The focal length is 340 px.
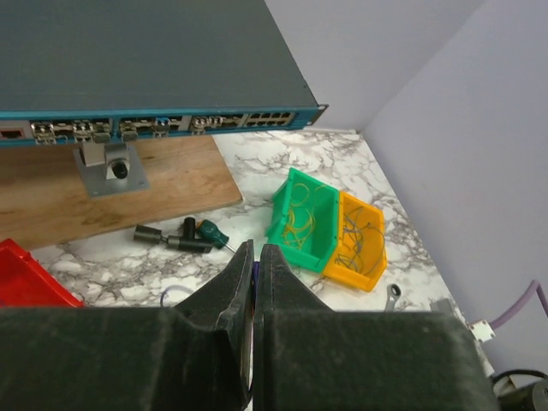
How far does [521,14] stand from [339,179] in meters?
0.509

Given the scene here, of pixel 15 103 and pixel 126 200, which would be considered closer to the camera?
pixel 15 103

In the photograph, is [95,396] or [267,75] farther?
[267,75]

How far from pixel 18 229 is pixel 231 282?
50.9cm

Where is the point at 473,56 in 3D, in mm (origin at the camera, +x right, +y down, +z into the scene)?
(460, -357, 772)

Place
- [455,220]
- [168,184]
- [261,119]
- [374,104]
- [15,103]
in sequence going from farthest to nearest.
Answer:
[374,104]
[455,220]
[168,184]
[261,119]
[15,103]

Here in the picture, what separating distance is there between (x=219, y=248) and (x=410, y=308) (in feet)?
1.494

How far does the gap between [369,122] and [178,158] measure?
2.063 ft

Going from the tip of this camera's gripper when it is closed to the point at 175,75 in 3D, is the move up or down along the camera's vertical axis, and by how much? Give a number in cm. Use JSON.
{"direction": "up", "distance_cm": 15.0}

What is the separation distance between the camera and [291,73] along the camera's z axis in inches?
16.32

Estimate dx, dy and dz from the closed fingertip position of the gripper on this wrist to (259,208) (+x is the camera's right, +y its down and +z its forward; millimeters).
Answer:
(-28, -21, 551)

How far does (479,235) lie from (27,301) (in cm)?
89.5

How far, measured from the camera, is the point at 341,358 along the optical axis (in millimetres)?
31

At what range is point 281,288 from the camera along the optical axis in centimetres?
9.1

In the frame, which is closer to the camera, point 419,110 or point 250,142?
point 250,142

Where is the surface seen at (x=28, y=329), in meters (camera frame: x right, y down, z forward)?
(-0.024, 0.012, 0.033)

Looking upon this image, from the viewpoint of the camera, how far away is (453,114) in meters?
0.824

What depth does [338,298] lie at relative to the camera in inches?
26.50

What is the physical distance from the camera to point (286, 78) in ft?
1.328

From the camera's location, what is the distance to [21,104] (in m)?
0.250

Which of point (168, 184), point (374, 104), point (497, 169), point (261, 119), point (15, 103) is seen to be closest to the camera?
point (15, 103)

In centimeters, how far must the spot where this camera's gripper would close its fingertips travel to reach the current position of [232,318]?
8.2

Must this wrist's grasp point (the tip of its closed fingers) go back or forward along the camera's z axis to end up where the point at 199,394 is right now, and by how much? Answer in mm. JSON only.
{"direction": "back", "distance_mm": 105}

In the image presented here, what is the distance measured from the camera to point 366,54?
759mm

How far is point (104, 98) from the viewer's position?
283 millimetres

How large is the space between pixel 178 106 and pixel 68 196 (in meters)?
0.320

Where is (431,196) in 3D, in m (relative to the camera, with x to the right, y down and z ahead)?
(0.416, -0.035, 0.892)
